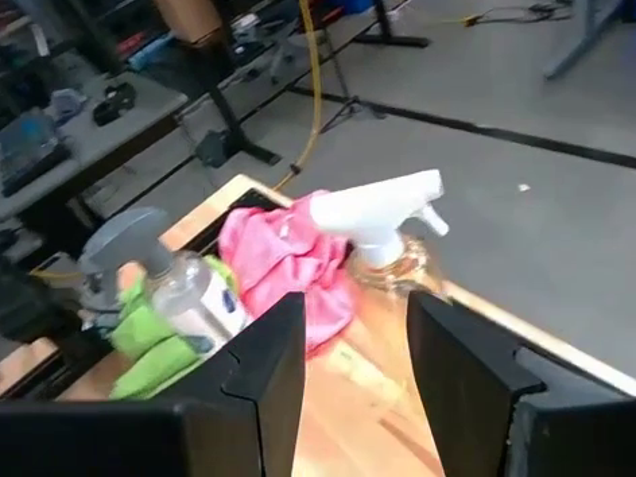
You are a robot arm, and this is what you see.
### What is the distance between the camera and the white spray bottle at pixel (361,213)? Reply in plain English.
I'd estimate 28.6 centimeters.

### pointing line of jaws within 2 centimeters of the white spray bottle at pixel (361,213)
True or false?
false

